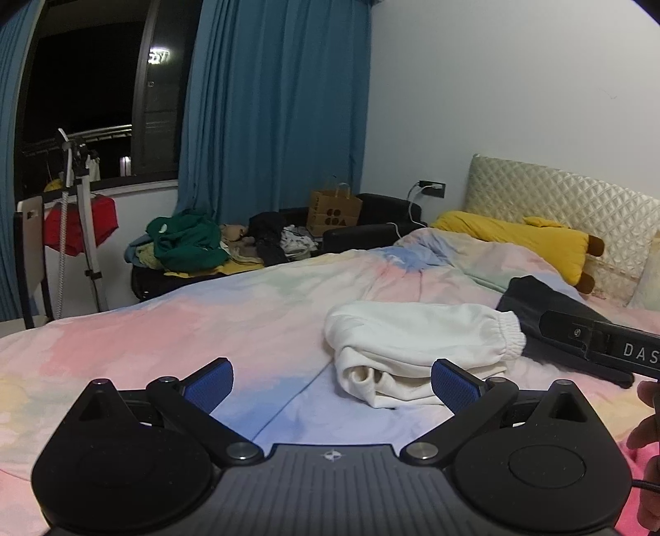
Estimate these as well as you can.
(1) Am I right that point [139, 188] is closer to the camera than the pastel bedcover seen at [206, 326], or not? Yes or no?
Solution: no
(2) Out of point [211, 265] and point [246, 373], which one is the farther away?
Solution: point [211, 265]
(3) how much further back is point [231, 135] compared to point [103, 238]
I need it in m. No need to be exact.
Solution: 0.5 m
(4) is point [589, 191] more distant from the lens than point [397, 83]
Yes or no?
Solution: no
